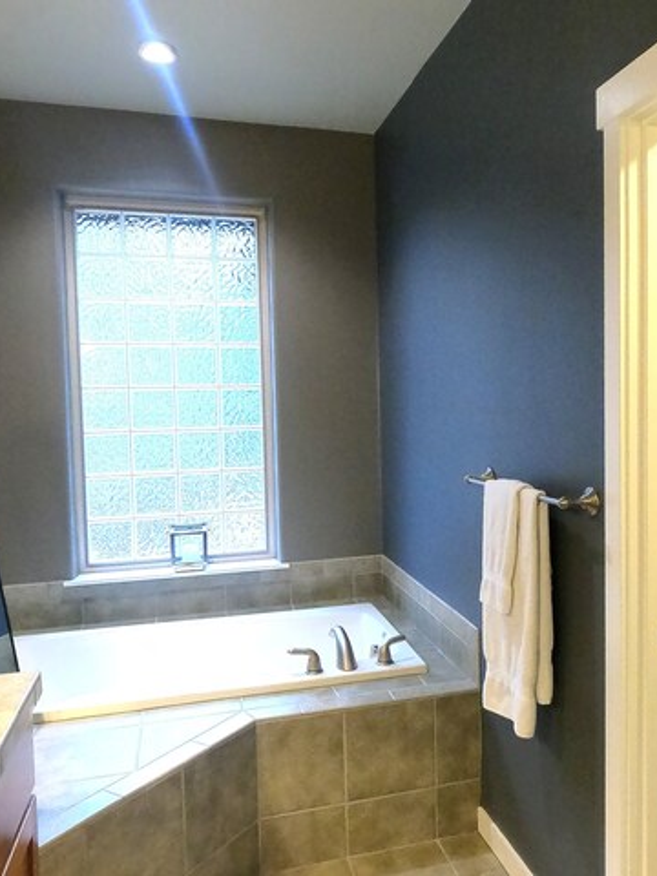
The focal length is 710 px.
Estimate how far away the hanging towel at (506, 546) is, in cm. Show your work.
Opposite edges: (508, 478), (488, 608)
Real span ≈ 34.9 cm
Apparent span = √((508 - 488)² + (608 - 478)²) = 132 px
Distance from the camera = focal length · real span / apparent span = 710 · 34.9 / 132 = 187.7 cm
